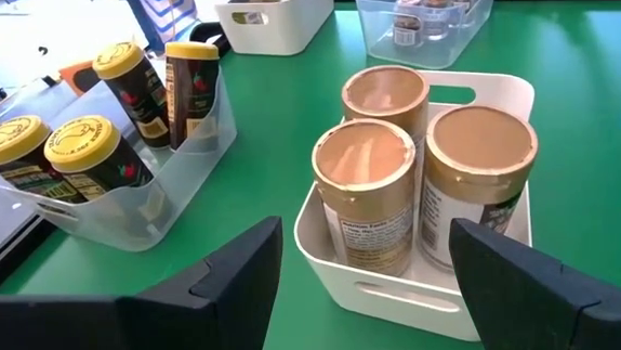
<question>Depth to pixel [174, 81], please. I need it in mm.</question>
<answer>approx. 341 mm</answer>
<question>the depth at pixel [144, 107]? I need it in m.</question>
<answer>approx. 0.370 m</answer>
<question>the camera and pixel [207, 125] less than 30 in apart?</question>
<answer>yep</answer>
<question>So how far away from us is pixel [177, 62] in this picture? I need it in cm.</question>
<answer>approx. 33.1 cm</answer>
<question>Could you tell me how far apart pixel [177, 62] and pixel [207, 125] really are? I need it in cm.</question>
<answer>approx. 6.4 cm</answer>
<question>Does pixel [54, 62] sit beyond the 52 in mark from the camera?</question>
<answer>yep</answer>
